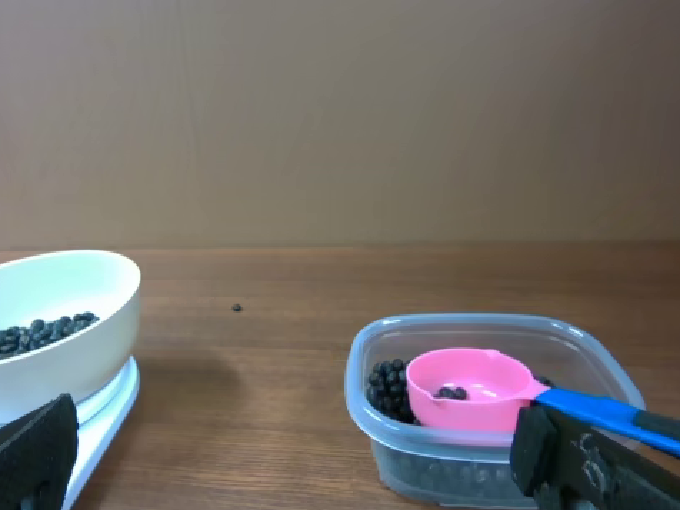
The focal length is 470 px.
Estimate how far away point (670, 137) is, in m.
0.53
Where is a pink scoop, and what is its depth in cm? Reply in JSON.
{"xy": [489, 373], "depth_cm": 30.4}
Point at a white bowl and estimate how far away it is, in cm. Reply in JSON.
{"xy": [47, 286], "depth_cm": 40.3}
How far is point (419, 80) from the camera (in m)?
0.54
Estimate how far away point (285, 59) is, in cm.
54.3
